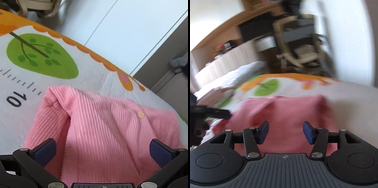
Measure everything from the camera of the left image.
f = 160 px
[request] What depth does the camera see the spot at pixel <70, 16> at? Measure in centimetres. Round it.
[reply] Its depth is about 110 centimetres.
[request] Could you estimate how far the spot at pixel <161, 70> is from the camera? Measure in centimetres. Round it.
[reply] Depth: 107 centimetres.
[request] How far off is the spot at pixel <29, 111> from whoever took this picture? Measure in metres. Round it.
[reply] Close to 0.20 metres.
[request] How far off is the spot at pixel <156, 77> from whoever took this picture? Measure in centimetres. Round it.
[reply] Approximately 111 centimetres.
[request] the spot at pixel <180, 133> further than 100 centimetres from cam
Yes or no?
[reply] No
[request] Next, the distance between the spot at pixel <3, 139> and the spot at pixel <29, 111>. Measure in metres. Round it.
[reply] approx 0.06 metres
